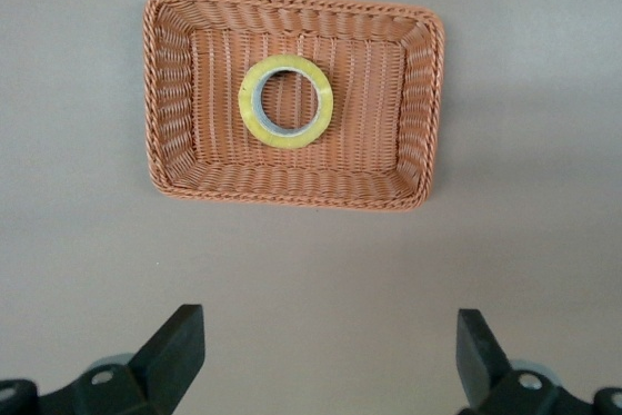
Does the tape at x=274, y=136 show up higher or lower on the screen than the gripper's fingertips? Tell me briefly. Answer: The tape at x=274, y=136 is higher in the frame.
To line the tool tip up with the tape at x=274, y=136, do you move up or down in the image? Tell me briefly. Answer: In the picture, up.
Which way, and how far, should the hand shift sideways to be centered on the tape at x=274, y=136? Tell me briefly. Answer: Roughly 9.3 centimetres to the left for the tape at x=274, y=136.
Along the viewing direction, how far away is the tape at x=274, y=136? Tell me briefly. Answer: I'd say 52.9 centimetres.
